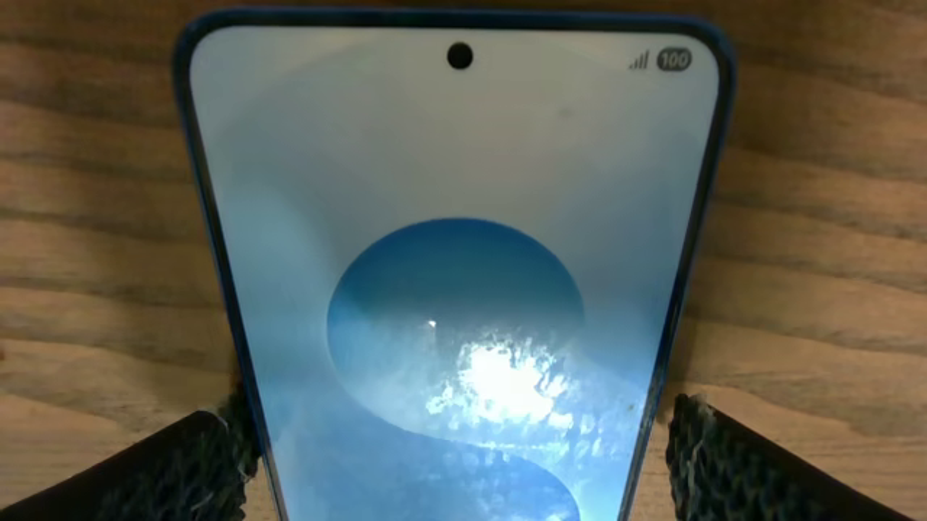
fingertip aim correction toward the phone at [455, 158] ... Left by 1 mm; up by 55 mm
